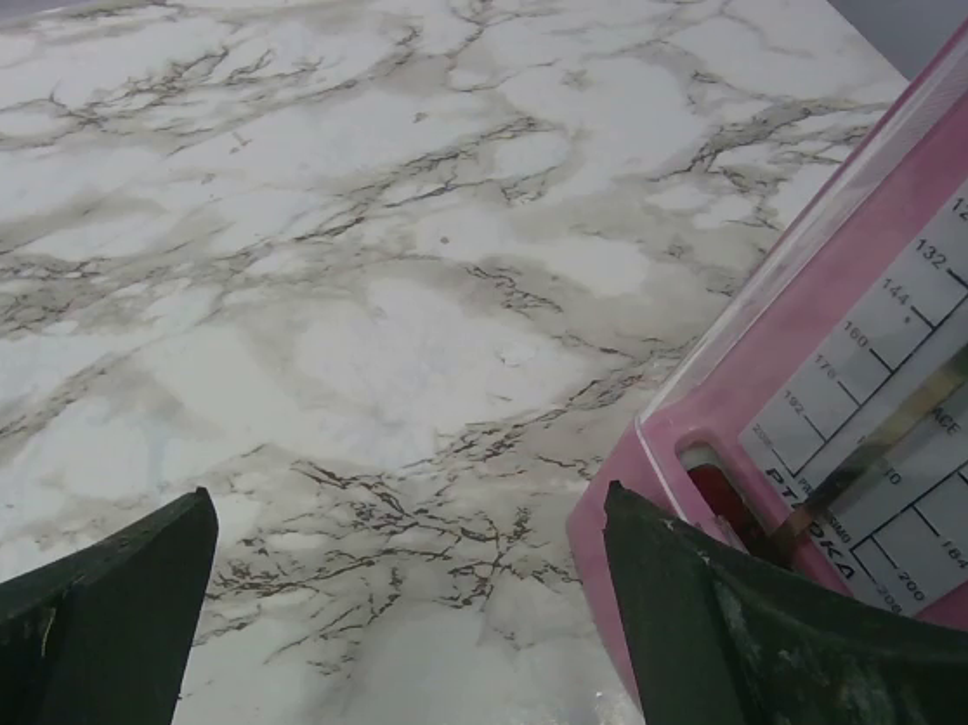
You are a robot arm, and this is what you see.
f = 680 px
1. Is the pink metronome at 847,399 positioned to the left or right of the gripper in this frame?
That's right.
